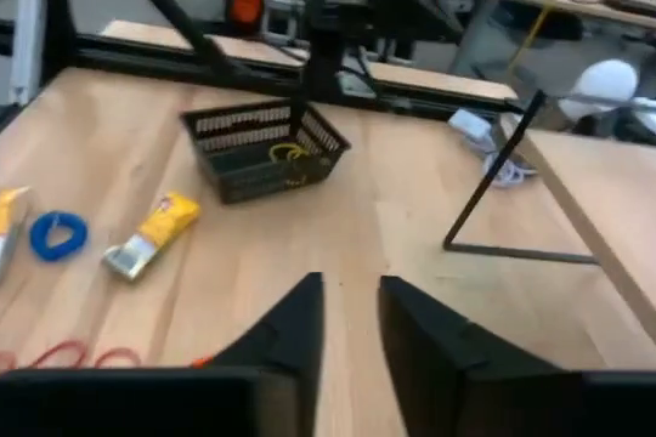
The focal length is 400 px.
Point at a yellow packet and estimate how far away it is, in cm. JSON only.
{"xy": [128, 259], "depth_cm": 31.1}
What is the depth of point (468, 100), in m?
0.639
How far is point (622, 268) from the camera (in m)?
0.216
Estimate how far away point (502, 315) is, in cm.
36.0
